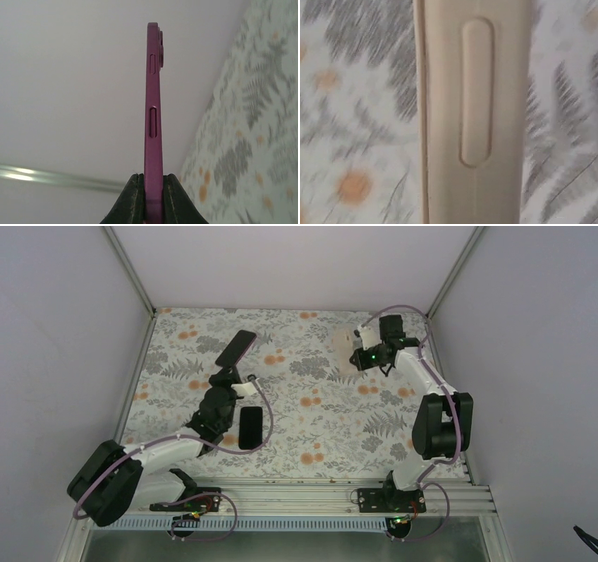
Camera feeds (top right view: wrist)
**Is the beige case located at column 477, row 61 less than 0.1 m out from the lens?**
Yes.

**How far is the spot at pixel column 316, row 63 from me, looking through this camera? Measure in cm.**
28.0 cm.

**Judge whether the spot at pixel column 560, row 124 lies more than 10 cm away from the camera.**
Yes.

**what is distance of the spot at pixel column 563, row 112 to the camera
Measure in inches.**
8.9 in.

